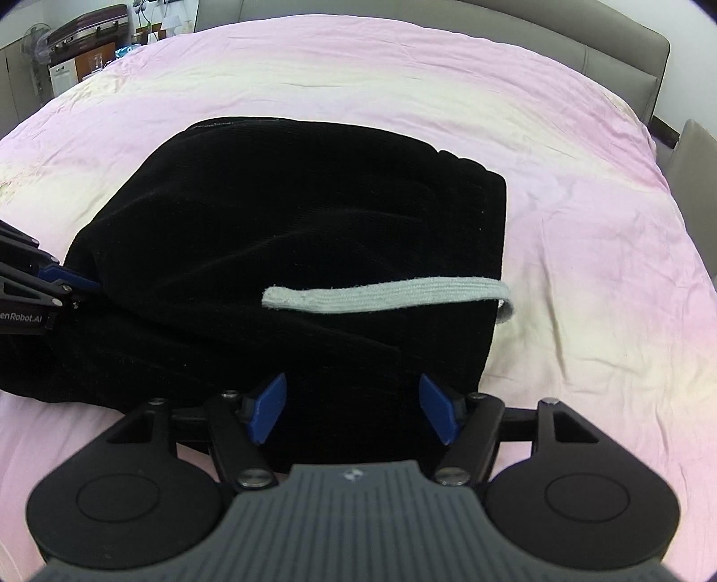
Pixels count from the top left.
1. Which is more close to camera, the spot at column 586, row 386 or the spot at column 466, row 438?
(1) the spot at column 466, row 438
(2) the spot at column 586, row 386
(1) the spot at column 466, row 438
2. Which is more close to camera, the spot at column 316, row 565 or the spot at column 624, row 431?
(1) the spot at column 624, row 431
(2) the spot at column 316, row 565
(2) the spot at column 316, row 565
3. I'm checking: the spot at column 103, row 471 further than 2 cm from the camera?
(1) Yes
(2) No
(1) Yes
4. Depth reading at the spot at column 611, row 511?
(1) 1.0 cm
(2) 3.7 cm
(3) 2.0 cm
(2) 3.7 cm
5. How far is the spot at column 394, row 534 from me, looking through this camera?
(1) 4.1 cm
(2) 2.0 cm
(1) 4.1 cm
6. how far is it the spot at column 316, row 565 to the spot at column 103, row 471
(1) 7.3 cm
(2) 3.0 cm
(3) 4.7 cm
(3) 4.7 cm
